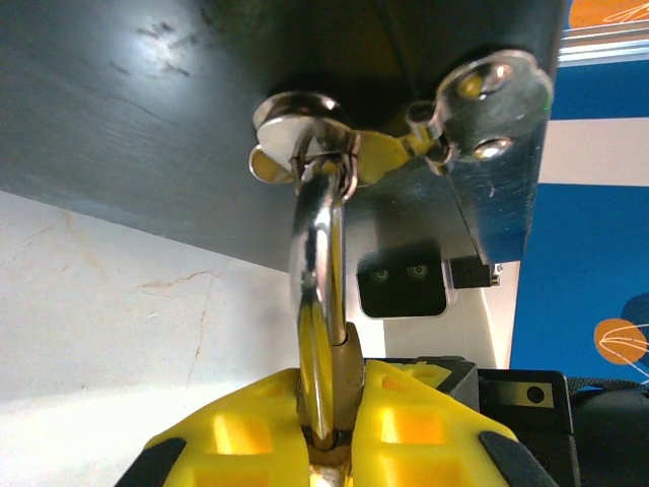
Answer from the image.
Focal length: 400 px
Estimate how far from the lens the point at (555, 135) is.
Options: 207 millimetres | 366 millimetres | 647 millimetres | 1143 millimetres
647 millimetres

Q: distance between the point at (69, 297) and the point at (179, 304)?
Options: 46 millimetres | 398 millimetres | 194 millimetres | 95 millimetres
46 millimetres

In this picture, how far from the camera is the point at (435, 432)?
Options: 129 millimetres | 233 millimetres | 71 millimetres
71 millimetres

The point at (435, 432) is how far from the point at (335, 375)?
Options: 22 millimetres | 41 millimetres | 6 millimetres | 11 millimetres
22 millimetres

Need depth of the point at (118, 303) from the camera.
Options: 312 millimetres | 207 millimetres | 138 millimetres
138 millimetres

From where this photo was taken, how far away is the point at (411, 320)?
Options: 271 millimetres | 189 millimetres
189 millimetres

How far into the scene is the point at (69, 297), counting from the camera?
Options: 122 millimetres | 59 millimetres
122 millimetres

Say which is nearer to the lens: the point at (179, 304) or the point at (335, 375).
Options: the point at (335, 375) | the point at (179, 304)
the point at (335, 375)

